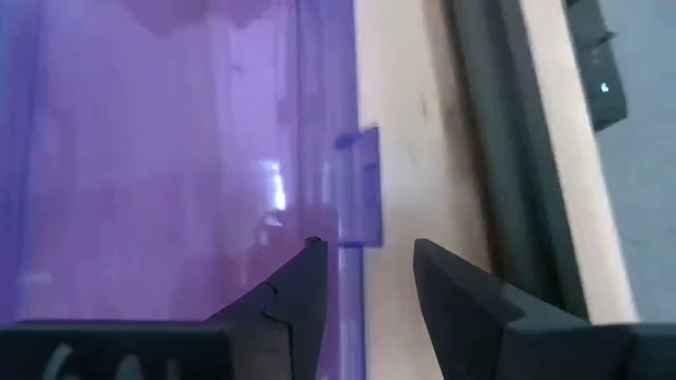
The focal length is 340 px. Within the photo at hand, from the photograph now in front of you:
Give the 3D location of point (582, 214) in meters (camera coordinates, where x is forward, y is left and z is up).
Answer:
(0.117, -0.084, -0.008)

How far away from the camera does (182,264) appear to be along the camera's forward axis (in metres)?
0.13

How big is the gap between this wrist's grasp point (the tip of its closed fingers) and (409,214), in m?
0.03

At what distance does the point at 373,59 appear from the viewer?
5.56 inches

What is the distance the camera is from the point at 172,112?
139 millimetres

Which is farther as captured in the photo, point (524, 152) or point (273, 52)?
point (273, 52)

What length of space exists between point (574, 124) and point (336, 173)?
0.09 m

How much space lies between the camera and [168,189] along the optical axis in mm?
134

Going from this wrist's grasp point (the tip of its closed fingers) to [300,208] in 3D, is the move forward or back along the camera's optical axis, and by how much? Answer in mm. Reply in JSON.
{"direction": "forward", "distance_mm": 24}

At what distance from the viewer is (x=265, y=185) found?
0.14 metres

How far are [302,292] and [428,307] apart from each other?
0.135 feet

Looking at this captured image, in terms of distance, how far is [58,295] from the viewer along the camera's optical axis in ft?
0.40

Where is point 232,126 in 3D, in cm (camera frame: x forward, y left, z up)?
(13.9, 4.3, 2.7)

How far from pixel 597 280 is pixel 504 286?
0.218ft

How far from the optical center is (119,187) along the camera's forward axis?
132 mm

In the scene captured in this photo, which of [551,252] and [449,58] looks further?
[449,58]

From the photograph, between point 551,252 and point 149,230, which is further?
point 149,230

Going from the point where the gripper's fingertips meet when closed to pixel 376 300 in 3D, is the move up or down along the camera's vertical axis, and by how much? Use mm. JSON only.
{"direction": "down", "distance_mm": 22}

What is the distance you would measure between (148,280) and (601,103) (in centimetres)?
56.7

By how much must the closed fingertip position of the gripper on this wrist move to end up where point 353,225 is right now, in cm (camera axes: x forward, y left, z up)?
(2.2, 0.5, 0.6)

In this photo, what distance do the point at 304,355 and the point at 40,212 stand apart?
0.391ft

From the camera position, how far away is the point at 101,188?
13.1 cm

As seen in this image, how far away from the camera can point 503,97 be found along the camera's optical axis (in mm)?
120

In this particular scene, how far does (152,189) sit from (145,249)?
2.3 centimetres

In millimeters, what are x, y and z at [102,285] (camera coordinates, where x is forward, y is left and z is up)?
(125, 87, -35)
